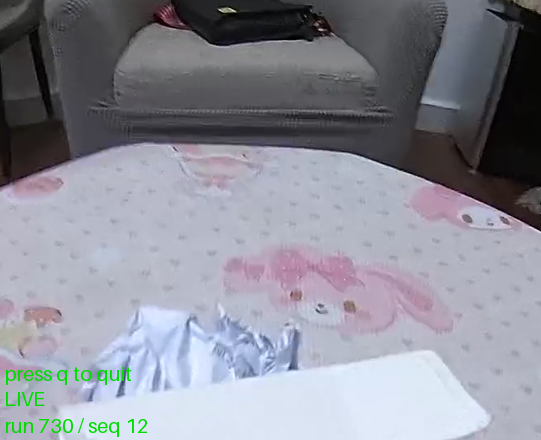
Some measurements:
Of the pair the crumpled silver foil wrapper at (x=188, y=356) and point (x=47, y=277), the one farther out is point (x=47, y=277).
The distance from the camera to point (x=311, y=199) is 236 millimeters.
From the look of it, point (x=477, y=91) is 1382 millimeters from the camera.
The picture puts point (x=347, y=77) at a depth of 907 millimeters.
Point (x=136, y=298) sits 176 millimeters from the camera.
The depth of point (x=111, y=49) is 854 millimeters.
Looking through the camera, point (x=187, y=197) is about 231 millimeters away.
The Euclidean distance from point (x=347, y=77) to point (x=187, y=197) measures 745 millimeters.
